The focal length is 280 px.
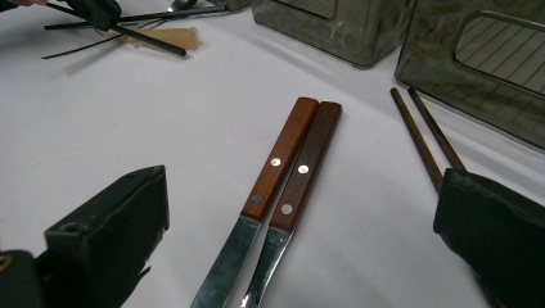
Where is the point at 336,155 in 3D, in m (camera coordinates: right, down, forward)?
(0.040, 0.001, 0.175)

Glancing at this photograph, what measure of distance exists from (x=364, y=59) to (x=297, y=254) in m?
0.160

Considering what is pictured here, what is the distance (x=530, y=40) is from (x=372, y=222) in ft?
0.387

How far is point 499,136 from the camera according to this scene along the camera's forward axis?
0.168 metres

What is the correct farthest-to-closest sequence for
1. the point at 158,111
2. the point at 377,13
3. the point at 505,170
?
the point at 158,111 → the point at 377,13 → the point at 505,170

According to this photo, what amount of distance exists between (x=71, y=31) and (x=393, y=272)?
43.3 cm

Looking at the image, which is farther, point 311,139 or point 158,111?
point 158,111

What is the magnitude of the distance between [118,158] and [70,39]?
9.42 inches

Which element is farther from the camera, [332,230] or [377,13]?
[377,13]

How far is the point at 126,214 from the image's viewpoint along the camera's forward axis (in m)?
0.064

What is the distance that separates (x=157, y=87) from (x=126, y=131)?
5.3 cm

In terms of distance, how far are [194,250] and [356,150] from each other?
0.111 meters

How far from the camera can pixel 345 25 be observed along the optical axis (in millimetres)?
212

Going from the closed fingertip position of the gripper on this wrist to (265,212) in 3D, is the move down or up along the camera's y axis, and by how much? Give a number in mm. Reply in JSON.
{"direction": "down", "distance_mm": 24}

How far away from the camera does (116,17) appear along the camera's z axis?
29.6 centimetres

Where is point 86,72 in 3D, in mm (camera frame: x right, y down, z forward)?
(-188, -83, 280)

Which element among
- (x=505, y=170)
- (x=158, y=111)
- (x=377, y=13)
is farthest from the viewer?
(x=158, y=111)

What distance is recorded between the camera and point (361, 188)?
6.24 inches

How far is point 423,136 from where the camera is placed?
0.176m

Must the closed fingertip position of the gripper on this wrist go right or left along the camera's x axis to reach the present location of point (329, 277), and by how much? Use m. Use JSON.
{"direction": "right", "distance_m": 0.018}

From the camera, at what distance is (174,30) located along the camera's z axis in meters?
0.286

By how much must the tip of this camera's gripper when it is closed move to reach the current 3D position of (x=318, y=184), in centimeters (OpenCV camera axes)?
(1.8, 1.1, 5.2)

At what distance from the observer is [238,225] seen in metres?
0.146

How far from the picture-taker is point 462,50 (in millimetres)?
160

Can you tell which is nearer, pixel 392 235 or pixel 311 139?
pixel 392 235

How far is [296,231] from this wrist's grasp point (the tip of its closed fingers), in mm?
49

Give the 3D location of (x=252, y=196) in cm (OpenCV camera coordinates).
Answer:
(-1.1, 2.3, 15.3)
